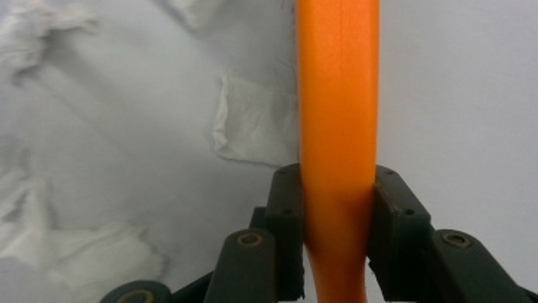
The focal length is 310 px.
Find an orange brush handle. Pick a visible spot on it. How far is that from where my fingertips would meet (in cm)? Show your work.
Where the fingertips would meet: at (330, 191), depth ≈ 11.2 cm
Orange brush handle: at (336, 22), depth ≈ 8.0 cm
Forward = object depth − fingertip depth = 8.0 − 11.2 = -3.2 cm
Right of the fingertips ≈ -0.1 cm
Down from the fingertips ≈ -4.5 cm
Distance = √(forward² + right² + down²) = √((-3.2)² + (-0.1)² + (-4.5)²) = 5.5 cm
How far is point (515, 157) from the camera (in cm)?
16.8
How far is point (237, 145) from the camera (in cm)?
15.2
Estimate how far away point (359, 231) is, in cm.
9.2
